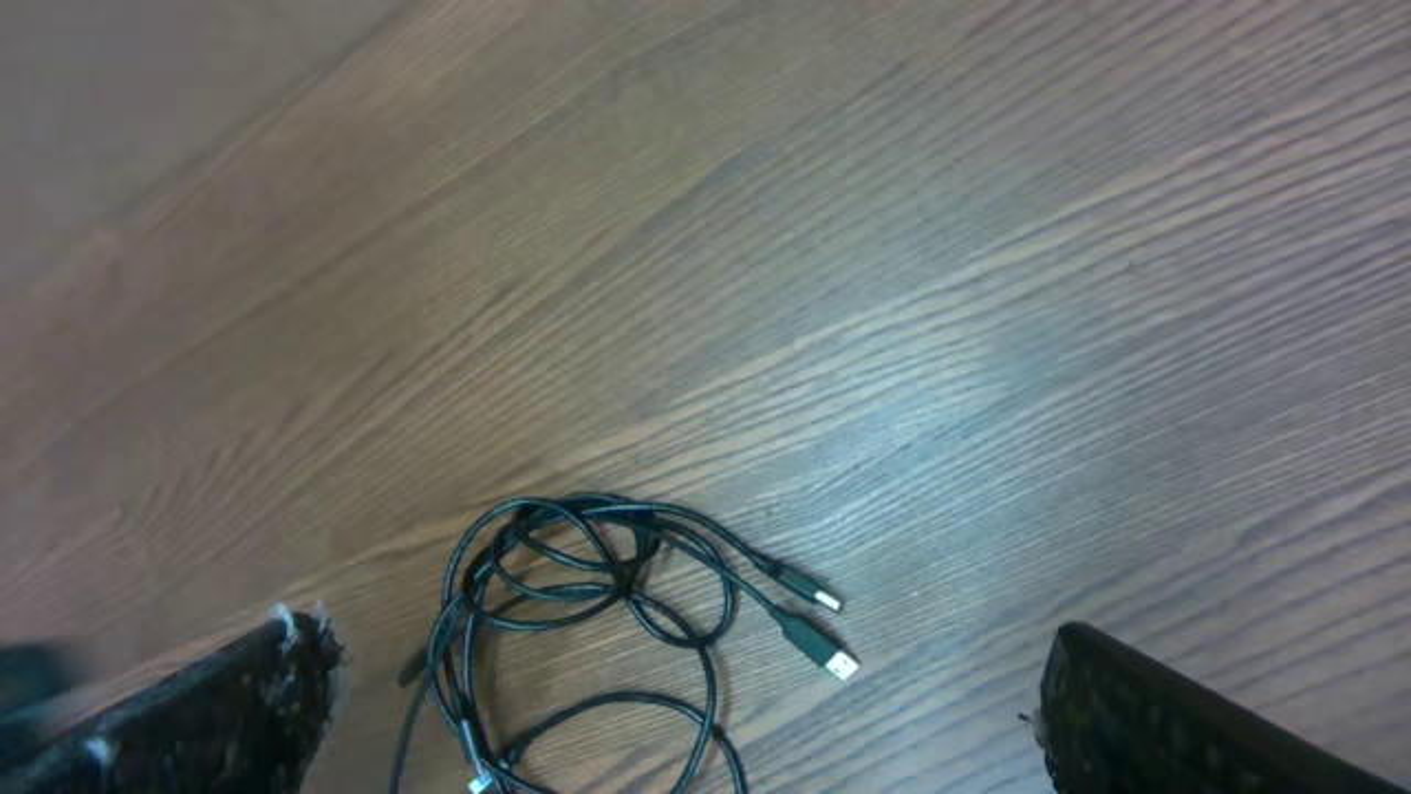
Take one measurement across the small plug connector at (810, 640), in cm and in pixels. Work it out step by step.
Actual span: about 4.6 cm
Opposite edges: (775, 613), (851, 673)
Span in pixels = sqrt((851 - 775)^2 + (673 - 613)^2) = 97 px
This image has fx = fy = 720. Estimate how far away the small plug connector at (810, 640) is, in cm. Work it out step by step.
Depth = focal length * actual span / span in pixels = 720 * 4.6 / 97 = 34.1 cm
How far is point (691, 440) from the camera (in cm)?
39.7
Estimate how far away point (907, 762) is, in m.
0.33
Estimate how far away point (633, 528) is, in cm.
39.3
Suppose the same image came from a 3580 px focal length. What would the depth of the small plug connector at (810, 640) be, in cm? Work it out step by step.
Depth = focal length * actual span / span in pixels = 3580 * 4.6 / 97 = 169.8 cm
